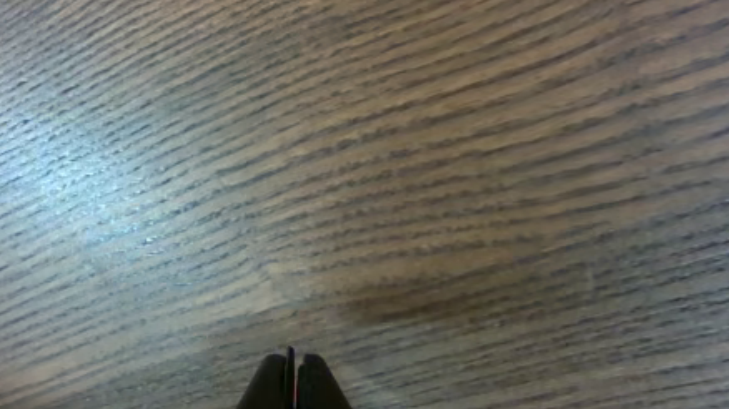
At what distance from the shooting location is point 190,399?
0.395 ft

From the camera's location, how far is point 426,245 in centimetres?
10.6

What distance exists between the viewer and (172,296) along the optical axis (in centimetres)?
11.6

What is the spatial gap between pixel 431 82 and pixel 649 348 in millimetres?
62

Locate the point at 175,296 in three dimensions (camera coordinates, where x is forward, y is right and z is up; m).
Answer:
(0.116, -0.042, -0.020)

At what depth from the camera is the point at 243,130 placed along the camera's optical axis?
0.348 ft

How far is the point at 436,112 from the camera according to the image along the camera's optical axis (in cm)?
10.1

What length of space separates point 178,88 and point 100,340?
2.46 inches

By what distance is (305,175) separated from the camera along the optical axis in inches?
4.19

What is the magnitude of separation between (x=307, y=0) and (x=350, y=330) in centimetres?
6.5

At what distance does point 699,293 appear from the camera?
0.101 metres

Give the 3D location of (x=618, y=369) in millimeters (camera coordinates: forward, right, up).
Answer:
(106, 46, -30)

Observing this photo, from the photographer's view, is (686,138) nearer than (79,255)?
Yes

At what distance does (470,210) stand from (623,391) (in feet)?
0.142

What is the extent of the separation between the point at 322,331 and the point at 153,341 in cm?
4.0

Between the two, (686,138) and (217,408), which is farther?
(217,408)

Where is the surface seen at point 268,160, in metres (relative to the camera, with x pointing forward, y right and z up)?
(0.107, -0.019, 0.009)

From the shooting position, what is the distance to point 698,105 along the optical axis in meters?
0.095

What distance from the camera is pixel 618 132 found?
9.7 cm

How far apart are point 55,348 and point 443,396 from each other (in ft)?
0.298

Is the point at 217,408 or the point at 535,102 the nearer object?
the point at 535,102
